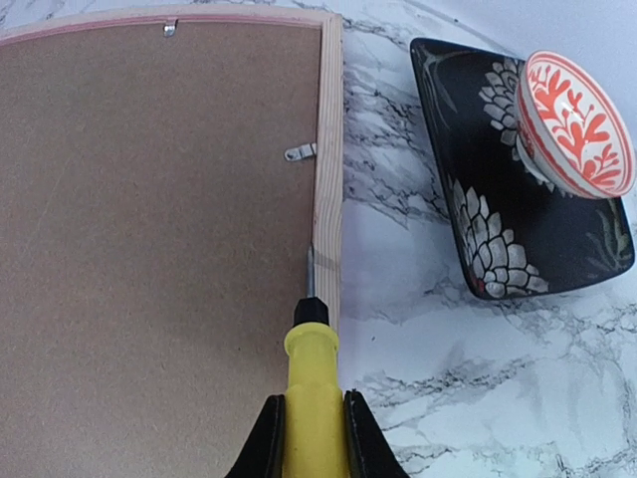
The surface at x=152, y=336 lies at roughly 15.8cm from the camera.
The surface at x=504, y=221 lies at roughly 20.3cm from the camera.
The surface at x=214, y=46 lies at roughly 20.7cm from the camera.
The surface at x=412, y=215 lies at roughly 20.6cm from the camera.
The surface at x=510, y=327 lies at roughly 19.6cm from the camera.
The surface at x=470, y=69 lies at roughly 22.9cm from the camera.
